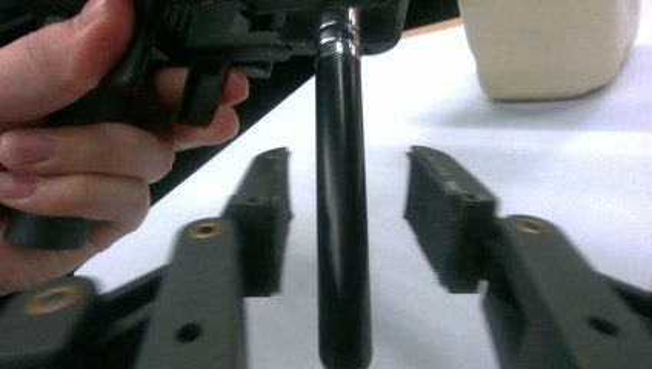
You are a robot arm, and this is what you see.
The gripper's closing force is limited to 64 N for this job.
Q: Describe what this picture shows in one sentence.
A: Open dark gripper jaws are on either side of a black rod with a shiny silver band, while a hand grips a black device at the left and a cream-coloured object sits on a white surface at the upper right.
Q: does the spot at pixel x=439, y=332 sit closer to the lens than the spot at pixel x=488, y=172 does
A: Yes
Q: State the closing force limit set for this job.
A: The closing force limit is 64 N.
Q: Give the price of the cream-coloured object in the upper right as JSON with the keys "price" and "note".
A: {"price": null, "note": "The photo can't show what it cost."}
Q: how far away is the spot at pixel x=425, y=232 from the camera in this shot
(Unit: inches)
A: 3.7 inches
Q: Given the black handle at x=342, y=200 and the spot at pixel x=77, y=146, return the one closer to the camera.
A: The black handle at x=342, y=200
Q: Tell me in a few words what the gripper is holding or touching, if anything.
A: Nothing; its jaws are open.
